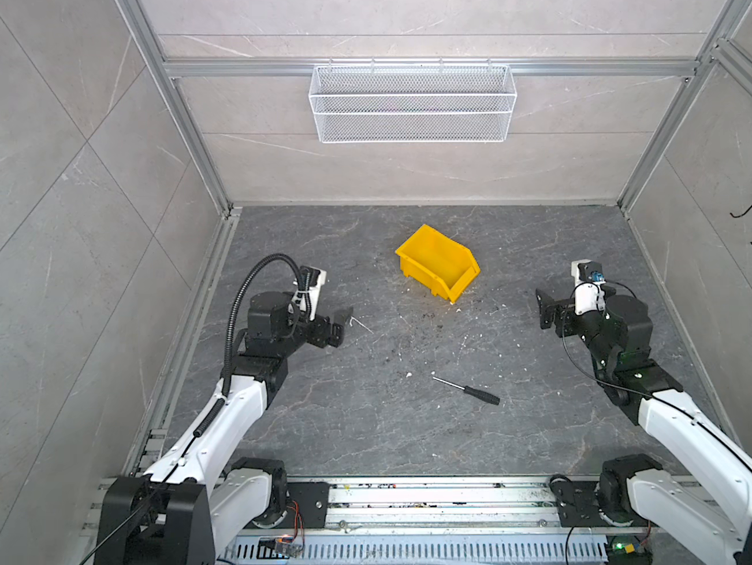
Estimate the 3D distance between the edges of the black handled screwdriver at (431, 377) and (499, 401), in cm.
14.7
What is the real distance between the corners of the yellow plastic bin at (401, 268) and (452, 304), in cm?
15.2
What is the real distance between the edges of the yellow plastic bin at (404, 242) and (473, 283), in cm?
19.6
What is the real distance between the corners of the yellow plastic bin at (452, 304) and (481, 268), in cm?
12.4
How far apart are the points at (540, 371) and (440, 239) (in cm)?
38.5
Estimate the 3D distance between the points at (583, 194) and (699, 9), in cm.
52.3
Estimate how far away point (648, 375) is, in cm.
61.2
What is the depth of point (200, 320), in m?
1.011
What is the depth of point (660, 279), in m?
1.127
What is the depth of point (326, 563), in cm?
70.0
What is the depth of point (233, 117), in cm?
105.5
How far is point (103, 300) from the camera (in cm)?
78.4
